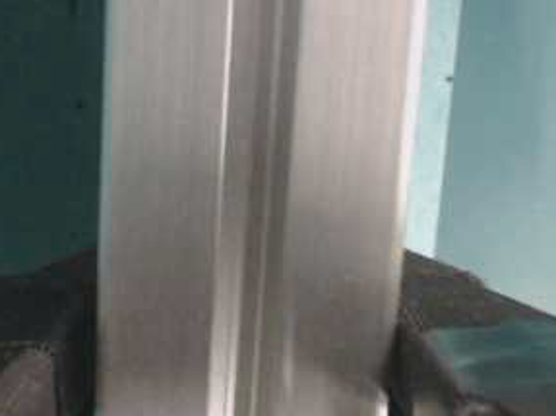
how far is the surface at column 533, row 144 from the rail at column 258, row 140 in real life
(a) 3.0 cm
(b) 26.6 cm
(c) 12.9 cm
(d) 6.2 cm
d

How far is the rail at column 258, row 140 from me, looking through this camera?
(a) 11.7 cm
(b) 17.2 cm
a

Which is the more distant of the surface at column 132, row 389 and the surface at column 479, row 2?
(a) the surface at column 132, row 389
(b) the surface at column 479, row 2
b

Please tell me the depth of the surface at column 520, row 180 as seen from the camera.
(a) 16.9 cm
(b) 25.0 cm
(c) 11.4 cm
a

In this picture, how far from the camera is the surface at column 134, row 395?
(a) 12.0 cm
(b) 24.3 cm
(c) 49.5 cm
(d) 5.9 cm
a

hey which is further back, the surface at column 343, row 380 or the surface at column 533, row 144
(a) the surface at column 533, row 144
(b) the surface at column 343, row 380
a

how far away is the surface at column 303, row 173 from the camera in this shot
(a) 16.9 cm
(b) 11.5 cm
b

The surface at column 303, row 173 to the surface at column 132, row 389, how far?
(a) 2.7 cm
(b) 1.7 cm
a

